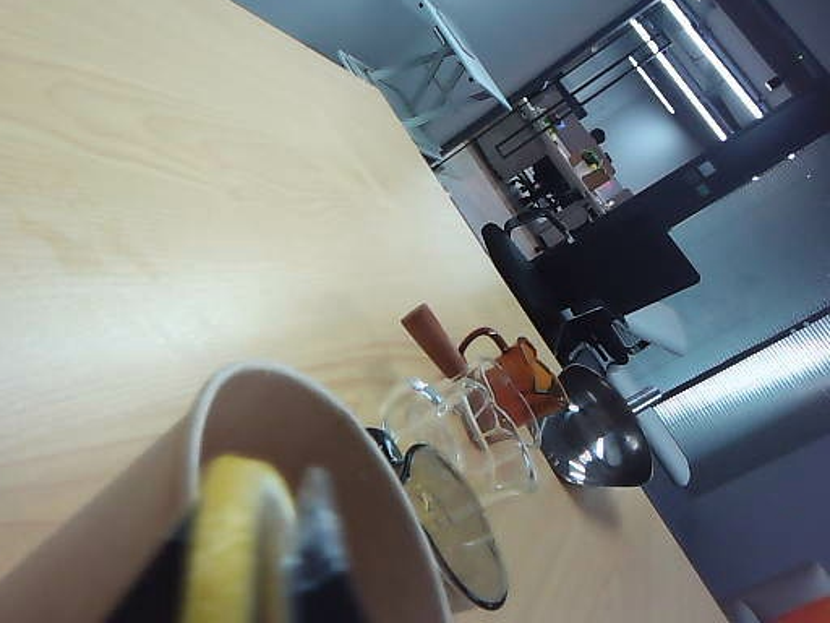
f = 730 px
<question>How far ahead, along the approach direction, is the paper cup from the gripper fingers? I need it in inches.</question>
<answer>Roughly 2.0 in.</answer>
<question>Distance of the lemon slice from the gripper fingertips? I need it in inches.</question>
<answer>That's about 0.3 in.</answer>
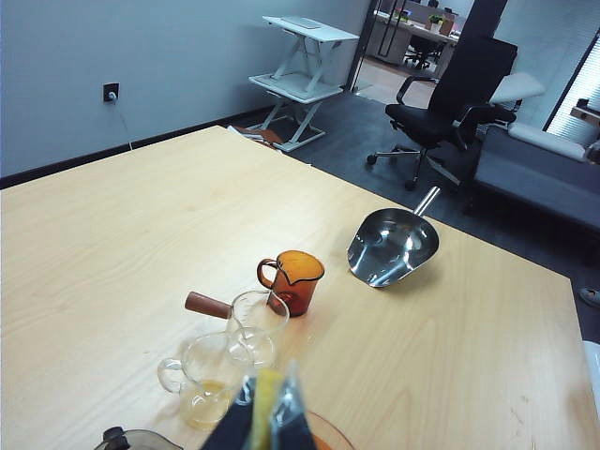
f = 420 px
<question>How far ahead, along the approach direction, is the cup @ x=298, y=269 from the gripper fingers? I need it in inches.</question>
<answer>Roughly 13.7 in.</answer>
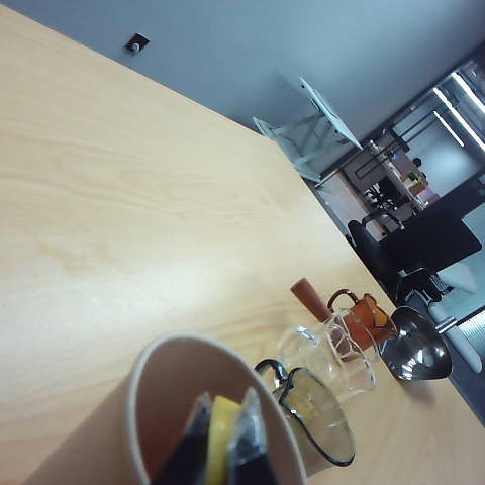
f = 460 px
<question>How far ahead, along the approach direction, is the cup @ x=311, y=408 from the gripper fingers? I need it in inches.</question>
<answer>Roughly 5.3 in.</answer>
